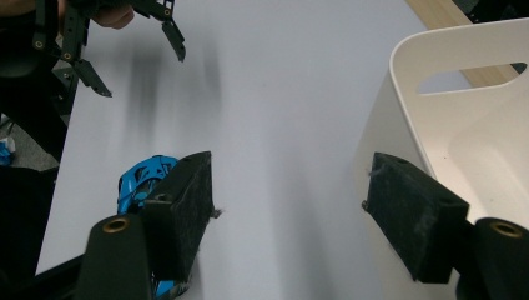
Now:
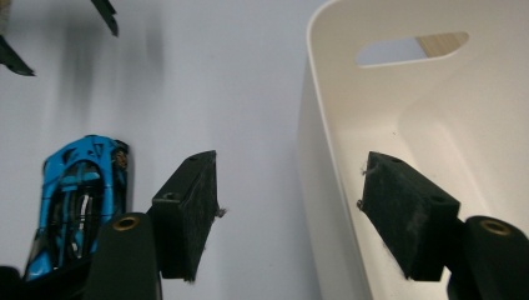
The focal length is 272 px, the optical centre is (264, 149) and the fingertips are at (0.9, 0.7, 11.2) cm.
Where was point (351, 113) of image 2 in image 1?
[403, 136]
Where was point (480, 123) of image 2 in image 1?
out of view
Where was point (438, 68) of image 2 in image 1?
[493, 96]
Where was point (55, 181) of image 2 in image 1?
[129, 197]
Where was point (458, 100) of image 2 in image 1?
[514, 127]
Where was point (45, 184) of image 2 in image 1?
[120, 199]
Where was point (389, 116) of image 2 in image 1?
[441, 141]
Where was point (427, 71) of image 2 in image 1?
[482, 99]
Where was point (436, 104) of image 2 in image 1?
[488, 130]
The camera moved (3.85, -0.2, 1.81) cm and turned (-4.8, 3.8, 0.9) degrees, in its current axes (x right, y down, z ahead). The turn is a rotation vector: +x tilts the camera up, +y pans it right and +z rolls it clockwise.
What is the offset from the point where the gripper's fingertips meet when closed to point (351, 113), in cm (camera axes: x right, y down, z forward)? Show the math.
In image 1: (403, 136)
Lens distortion: small
Corrected for the turn = (403, 136) rotated by (4.8, -3.8, -0.9) degrees = (382, 112)
Disparity in x = 382 - 351 = 31 px
Pixels from centre = 382 - 264 = 118 px
Depth = (focal length * move right - pixels from centre * move ahead) / disparity = (272 * 3.85 - 118 * 1.81) / 31 = (1047.2 - 213.58) / 31 = 833.62 / 31 = 26.9 cm
Right of the camera = (x - centre x) * depth / focal length = (351 - 264) * 26.9 / 272 = 8.6 cm
Down from the camera = (y - centre y) * depth / focal length = (113 - 149) * 26.9 / 272 = -3.6 cm
From the fingertips = (right, down, depth) - fingertips = (8.6, -3.6, 26.9) - (0.9, 0.7, 11.2) = (7.7, -4.3, 15.7) cm
Between the fingers? no
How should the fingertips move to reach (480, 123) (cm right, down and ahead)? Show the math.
In image 1: out of view, so can't triangulate
Estimated depth: about 23.9 cm
Right of the camera: about 19.3 cm
Down from the camera: about -2.4 cm
From the fingertips = (right, down, depth) - fingertips = (19.3, -2.4, 23.9) - (0.9, 0.7, 11.2) = (18.4, -3.1, 12.7) cm
Between the fingers? no
